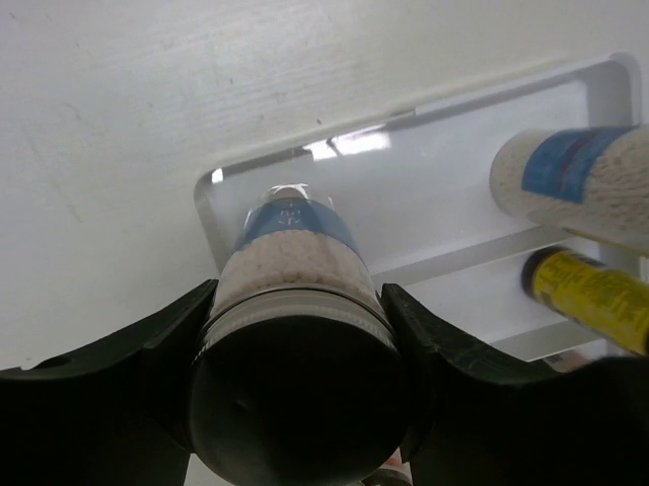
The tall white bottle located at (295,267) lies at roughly 11.1 cm from the camera.
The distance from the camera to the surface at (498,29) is 25.0 cm.
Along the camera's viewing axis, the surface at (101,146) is 24.3 cm out.
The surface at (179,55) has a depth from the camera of 23.4 cm.
